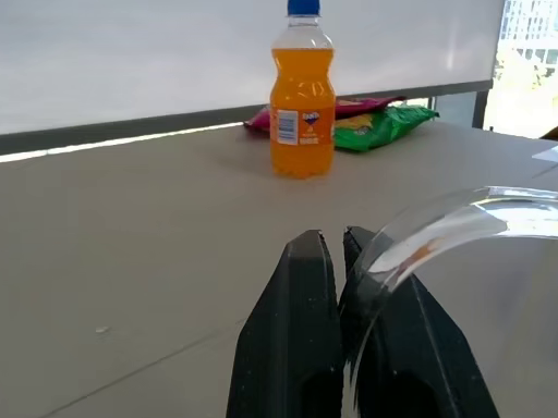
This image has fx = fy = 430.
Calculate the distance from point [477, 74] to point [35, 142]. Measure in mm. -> It comes to 1212 millimetres.
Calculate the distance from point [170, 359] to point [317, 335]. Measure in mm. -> It comes to 142 millimetres.
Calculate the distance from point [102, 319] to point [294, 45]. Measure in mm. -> It comes to 287 millimetres.
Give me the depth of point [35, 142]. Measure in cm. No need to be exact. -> Somewhere near 58 centimetres.
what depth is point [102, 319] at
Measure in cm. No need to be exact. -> 21 centimetres or so.
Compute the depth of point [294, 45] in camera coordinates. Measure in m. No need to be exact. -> 0.39 metres, roughly.
